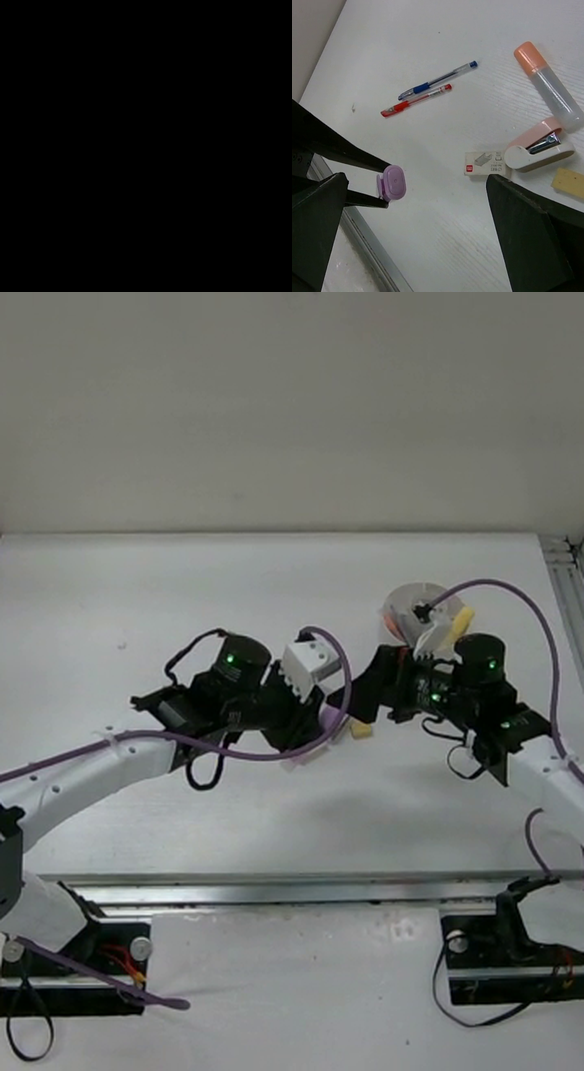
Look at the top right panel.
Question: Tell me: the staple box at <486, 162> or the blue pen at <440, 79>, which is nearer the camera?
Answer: The staple box is closest.

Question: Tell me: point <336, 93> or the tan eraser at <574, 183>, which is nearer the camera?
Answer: The tan eraser at <574, 183> is closest.

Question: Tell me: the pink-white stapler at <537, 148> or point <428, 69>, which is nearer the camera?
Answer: The pink-white stapler at <537, 148> is closest.

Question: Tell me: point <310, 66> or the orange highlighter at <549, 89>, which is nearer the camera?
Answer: The orange highlighter at <549, 89> is closest.

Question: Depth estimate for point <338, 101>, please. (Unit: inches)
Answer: About 22.2in.

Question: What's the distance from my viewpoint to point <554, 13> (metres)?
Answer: It's about 0.310m away.

